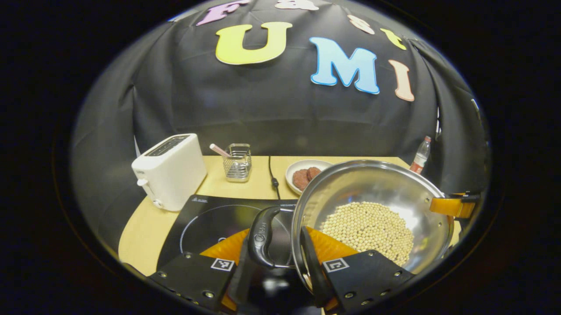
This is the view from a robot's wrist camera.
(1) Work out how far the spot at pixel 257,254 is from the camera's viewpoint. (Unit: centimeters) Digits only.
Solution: 9.3
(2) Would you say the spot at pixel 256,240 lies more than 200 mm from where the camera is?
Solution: Nope.
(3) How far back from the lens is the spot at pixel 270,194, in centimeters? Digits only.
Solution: 41.5
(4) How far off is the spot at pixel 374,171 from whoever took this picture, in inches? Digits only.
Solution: 9.4
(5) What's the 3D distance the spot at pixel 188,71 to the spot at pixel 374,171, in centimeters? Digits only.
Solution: 80.1
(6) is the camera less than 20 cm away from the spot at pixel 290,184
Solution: Nope.
